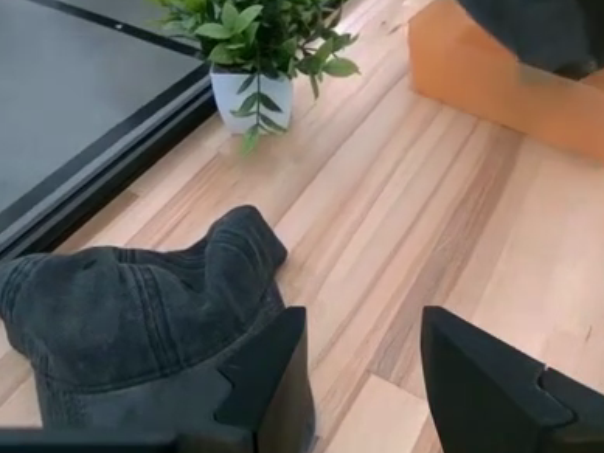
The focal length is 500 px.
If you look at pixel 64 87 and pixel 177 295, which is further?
pixel 64 87

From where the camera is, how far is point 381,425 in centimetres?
28.9

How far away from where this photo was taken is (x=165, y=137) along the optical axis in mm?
451

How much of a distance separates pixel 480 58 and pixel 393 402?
0.303m

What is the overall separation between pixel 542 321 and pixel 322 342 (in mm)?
151

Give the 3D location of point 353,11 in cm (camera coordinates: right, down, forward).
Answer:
(6.4, -26.6, 62.9)

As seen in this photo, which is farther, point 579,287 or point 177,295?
point 579,287

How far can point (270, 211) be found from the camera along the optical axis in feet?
1.332

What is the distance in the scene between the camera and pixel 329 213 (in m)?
0.403

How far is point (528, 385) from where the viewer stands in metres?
0.066

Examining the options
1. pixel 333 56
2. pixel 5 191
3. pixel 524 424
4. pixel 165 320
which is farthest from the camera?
pixel 5 191

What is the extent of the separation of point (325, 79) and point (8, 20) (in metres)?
2.524

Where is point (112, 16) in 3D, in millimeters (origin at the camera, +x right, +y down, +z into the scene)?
(-902, -1003, 2457)

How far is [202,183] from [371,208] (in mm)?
144

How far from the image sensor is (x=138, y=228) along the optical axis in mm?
397

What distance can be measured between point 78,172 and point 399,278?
162.3 centimetres

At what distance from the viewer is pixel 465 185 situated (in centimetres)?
42.1

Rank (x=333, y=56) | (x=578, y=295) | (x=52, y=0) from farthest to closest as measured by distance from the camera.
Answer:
(x=52, y=0)
(x=333, y=56)
(x=578, y=295)

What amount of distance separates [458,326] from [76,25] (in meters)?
2.731

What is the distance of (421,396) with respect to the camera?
0.301m

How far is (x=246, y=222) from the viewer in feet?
1.102

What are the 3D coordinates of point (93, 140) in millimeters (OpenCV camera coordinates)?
(-752, -311, 1856)
